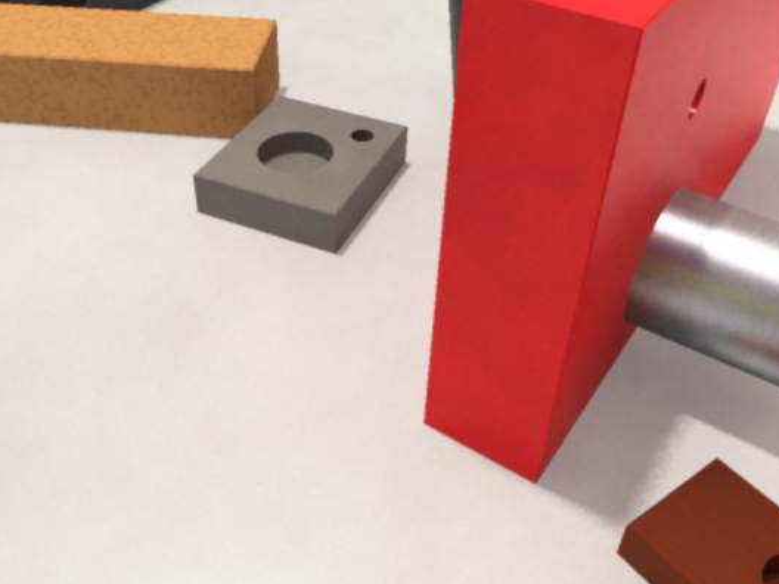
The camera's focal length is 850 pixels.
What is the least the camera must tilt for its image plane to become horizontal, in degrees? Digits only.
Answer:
48
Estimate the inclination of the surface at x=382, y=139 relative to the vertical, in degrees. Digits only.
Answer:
89
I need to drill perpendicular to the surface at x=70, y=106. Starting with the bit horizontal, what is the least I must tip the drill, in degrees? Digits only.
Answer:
0
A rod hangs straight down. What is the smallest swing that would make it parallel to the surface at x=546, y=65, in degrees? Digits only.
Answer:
0
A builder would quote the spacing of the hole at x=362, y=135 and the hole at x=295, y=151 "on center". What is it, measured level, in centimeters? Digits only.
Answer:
2.7
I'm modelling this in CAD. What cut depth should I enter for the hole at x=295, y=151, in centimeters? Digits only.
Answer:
0.9
